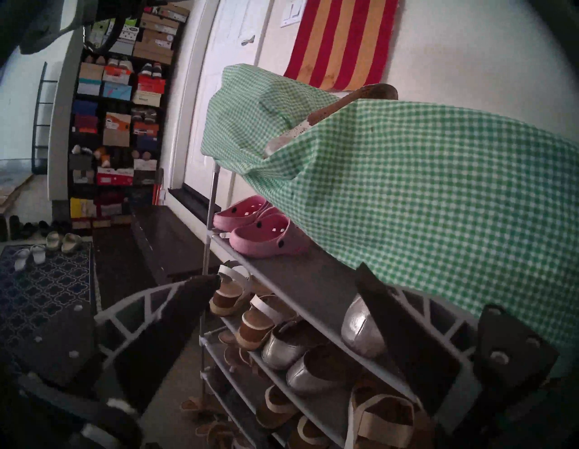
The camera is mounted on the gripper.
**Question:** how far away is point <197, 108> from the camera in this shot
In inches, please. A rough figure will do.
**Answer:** 58

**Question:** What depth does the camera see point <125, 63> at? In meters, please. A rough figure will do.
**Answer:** 1.33

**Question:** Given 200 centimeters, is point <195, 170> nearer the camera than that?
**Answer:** Yes.

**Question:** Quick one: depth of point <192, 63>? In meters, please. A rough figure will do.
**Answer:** 1.39

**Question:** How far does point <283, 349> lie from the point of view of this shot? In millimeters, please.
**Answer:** 390

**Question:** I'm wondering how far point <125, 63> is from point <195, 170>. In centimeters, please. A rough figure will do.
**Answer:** 100

